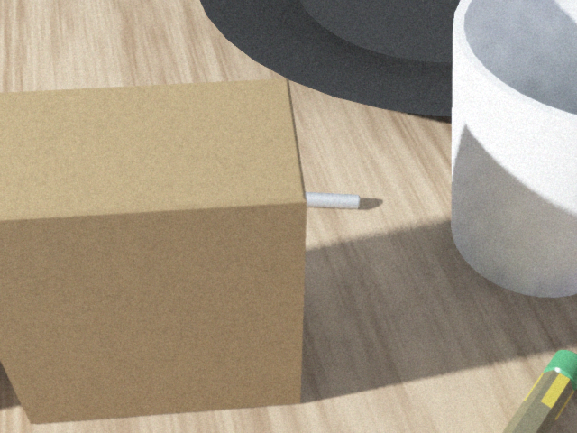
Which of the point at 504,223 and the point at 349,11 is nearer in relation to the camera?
the point at 504,223

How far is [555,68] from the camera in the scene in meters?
0.281

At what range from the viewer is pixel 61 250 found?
0.600 ft

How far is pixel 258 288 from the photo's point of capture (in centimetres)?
20.0

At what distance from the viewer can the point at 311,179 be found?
0.314m

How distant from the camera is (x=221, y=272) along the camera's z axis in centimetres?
19.4

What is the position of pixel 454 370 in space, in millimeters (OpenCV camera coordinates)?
(54, 50, 253)

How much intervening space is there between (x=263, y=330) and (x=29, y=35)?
0.240m

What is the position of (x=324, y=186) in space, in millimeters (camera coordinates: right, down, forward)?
(14, -12, 312)

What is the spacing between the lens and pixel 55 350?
0.695 ft

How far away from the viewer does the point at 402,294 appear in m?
0.275

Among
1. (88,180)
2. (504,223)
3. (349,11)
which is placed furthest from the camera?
(349,11)

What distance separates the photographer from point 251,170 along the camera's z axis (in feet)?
0.606

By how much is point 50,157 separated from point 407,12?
0.252 m

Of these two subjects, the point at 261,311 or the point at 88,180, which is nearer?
the point at 88,180

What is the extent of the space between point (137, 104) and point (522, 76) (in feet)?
0.490

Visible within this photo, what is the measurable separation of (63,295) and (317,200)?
12.7 cm

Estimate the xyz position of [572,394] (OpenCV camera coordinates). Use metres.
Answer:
(0.090, 0.057, 0.248)

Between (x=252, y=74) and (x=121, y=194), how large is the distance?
195mm

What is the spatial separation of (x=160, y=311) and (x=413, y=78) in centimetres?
18.6

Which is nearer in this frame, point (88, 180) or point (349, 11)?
point (88, 180)

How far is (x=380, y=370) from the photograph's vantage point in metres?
0.253

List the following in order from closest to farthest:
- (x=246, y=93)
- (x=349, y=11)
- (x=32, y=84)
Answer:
(x=246, y=93), (x=32, y=84), (x=349, y=11)
